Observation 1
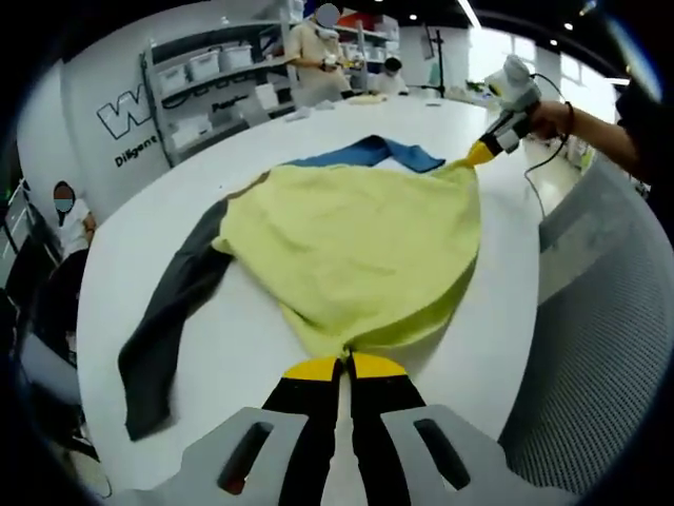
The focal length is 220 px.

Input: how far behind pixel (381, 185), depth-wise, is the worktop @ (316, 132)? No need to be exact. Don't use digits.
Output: Three hundred thirty-five millimetres.
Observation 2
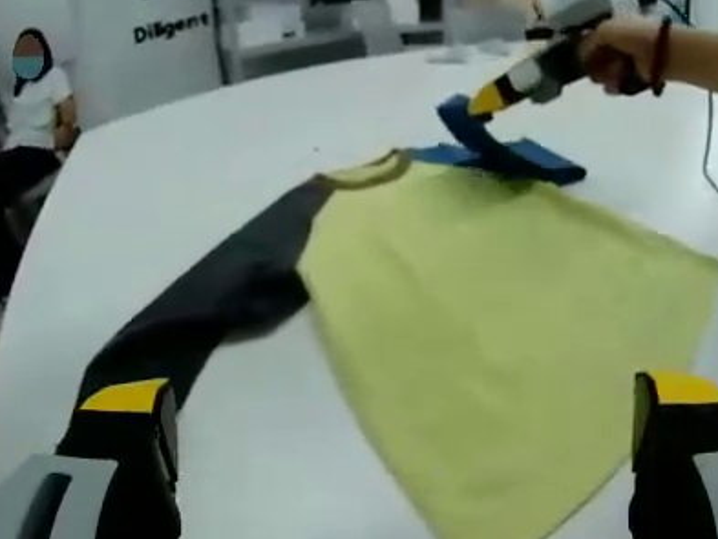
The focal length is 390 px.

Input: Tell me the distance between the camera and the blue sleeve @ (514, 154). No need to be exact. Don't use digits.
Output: Four hundred twenty-three millimetres.
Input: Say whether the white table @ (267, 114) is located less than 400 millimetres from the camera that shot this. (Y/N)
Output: N.
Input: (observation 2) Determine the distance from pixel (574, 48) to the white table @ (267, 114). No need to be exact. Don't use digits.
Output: Six hundred three millimetres.
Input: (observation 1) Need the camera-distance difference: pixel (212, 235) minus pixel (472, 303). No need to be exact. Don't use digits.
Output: One hundred thirteen millimetres.
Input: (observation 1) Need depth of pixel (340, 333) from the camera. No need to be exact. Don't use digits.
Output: One hundred seventy-five millimetres.
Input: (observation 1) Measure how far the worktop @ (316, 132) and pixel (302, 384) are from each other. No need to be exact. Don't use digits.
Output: Seven hundred forty-two millimetres.
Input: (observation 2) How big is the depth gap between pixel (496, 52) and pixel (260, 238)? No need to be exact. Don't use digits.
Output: Six hundred ninety-four millimetres.
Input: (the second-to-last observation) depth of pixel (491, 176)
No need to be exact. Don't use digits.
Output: Three hundred sixty-three millimetres.
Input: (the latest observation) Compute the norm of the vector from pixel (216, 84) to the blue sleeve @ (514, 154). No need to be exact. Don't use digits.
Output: Two thousand four hundred ninety millimetres.
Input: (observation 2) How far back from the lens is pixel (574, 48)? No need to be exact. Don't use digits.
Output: Two hundred fifty-nine millimetres.
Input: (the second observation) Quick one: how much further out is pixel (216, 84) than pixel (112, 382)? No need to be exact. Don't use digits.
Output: Two thousand sixty-three millimetres.
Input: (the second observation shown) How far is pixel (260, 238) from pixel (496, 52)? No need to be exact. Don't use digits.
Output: One thousand one hundred twenty millimetres.
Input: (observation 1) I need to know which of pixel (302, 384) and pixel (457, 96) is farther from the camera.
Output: Pixel (457, 96).
